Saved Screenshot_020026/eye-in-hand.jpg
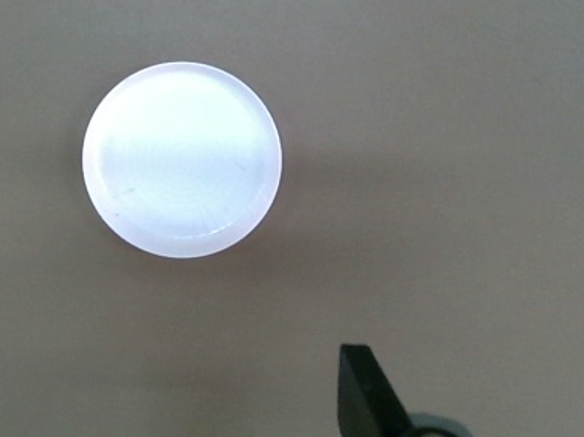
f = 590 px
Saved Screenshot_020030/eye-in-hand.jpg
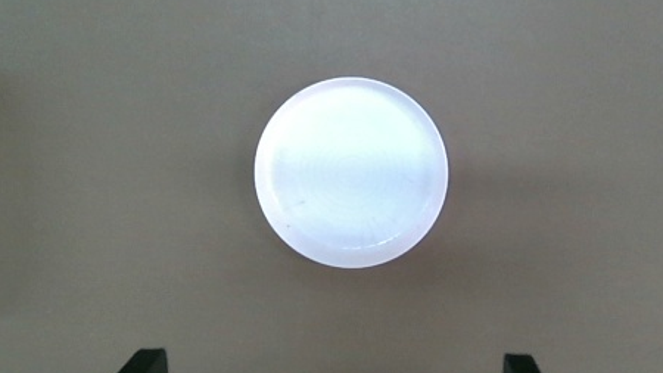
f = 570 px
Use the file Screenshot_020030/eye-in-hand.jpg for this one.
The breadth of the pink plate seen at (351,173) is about 185 mm.
